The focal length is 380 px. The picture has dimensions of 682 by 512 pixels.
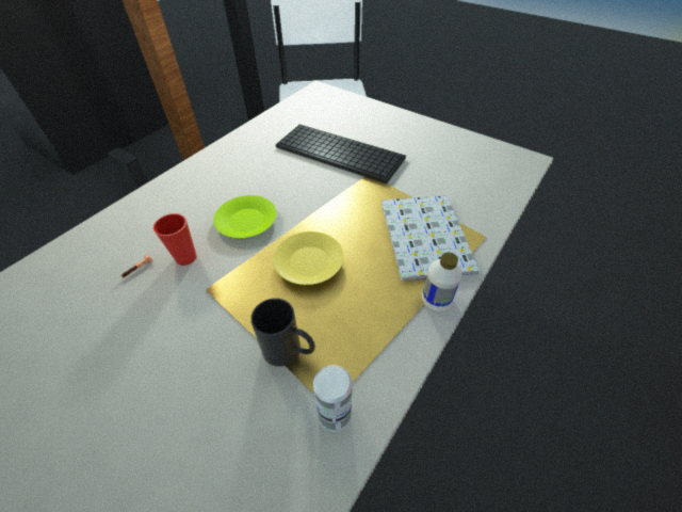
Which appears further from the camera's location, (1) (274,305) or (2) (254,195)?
(2) (254,195)

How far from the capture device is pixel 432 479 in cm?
120.1

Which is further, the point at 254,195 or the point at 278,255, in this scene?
the point at 254,195

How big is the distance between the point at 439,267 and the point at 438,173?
0.440 m

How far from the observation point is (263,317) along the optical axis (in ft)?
2.129

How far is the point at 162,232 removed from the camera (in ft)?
2.569

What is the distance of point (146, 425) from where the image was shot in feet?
1.987

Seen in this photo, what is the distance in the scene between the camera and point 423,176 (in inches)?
40.22

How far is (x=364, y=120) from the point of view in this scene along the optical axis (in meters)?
1.216

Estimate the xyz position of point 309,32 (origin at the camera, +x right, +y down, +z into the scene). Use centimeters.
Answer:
(-15.3, -108.6, 183.7)

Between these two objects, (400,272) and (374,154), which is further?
(374,154)

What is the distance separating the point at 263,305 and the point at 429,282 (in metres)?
0.303

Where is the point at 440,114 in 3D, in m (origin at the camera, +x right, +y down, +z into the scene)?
(0.708, -1.003, 2.683)

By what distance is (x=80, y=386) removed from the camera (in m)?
0.648

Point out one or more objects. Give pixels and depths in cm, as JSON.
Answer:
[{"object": "plate", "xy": [308, 257], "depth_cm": 82.6}, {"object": "can", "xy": [334, 397], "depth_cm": 49.6}, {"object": "keyboard", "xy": [342, 153], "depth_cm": 106.6}, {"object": "mug", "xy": [283, 341], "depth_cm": 60.8}]

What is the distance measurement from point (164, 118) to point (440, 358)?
235.6 centimetres

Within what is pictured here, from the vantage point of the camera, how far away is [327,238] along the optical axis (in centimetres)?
84.4

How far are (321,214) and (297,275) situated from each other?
19.7 cm
